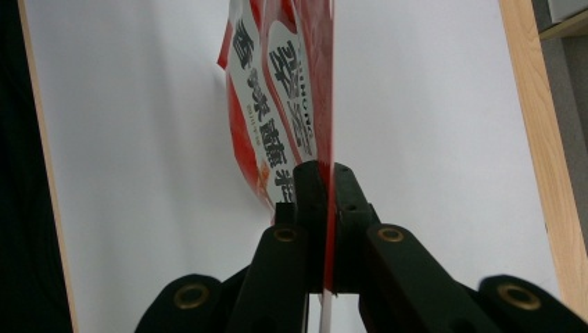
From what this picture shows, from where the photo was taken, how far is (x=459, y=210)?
13.14 inches

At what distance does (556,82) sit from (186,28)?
1581 millimetres

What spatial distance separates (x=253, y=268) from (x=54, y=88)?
0.269 metres

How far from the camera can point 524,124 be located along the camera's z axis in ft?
1.306

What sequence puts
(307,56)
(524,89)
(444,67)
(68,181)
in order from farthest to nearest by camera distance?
(524,89) > (444,67) > (68,181) > (307,56)

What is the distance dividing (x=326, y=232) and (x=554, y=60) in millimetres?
1689

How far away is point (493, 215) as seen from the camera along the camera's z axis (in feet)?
1.133

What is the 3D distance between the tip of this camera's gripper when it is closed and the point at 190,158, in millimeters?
180

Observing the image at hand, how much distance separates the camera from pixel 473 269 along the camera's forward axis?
33.2cm

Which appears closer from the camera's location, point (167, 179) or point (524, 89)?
point (167, 179)

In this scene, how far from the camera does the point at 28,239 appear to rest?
0.285 meters

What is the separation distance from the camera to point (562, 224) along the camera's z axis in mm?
399

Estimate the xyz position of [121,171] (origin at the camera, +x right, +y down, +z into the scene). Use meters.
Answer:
(-0.142, 0.004, 0.247)

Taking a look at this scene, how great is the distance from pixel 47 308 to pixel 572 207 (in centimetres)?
63.4

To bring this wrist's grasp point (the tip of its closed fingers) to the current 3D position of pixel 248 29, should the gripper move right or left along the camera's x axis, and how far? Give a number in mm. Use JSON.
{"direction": "left", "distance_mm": 33}

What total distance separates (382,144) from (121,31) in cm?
26.4

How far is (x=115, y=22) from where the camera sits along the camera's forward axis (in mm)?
256

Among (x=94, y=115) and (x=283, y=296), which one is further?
(x=94, y=115)

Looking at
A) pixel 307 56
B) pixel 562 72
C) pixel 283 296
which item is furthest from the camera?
pixel 562 72

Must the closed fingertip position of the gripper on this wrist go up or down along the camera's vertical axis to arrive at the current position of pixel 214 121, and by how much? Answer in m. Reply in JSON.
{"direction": "up", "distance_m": 0.047}

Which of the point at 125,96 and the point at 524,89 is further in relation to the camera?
the point at 524,89

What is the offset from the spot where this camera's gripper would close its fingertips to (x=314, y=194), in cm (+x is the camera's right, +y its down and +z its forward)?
(-0.3, 0.2, -2.5)

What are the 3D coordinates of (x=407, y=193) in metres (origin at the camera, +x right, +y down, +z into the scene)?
(0.120, 0.029, 0.317)

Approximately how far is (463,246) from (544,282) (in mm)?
124

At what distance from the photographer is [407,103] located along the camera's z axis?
0.328 m

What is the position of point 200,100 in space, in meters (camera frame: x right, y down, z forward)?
(-0.083, -0.059, 0.269)

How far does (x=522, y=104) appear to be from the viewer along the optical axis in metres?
0.399
